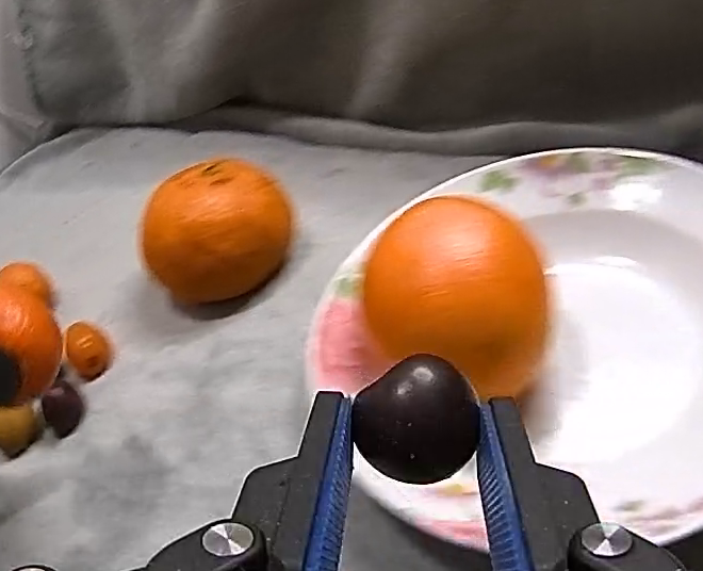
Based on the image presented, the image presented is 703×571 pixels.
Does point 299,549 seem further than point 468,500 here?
No

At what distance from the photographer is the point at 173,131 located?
1.538 feet

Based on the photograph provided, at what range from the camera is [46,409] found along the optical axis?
0.883ft

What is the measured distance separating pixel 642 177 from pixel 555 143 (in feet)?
0.268

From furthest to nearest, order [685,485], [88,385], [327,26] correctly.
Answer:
[327,26] → [88,385] → [685,485]

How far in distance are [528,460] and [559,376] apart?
129 millimetres

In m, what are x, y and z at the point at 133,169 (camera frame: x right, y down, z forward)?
(-0.154, -0.079, 0.439)

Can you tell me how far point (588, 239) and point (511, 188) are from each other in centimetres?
4.0

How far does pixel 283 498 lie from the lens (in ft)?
0.305

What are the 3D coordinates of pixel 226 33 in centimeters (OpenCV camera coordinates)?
(-7.7, -15.0, 37.0)

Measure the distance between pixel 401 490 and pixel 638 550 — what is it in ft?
0.359

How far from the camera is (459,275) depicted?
190 mm

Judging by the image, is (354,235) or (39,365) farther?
(354,235)

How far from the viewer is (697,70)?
25.9 centimetres

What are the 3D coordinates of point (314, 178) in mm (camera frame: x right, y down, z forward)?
(-21, -60, 366)

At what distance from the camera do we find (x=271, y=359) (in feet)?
0.895

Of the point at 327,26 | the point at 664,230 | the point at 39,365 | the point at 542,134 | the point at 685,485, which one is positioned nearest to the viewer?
the point at 685,485

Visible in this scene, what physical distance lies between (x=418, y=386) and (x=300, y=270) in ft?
0.650

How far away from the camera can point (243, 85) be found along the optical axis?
16.43 inches

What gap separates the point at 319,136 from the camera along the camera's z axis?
15.79 inches

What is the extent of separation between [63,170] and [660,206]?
16.84 inches

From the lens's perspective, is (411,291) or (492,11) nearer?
(411,291)

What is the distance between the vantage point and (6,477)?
25.9 cm
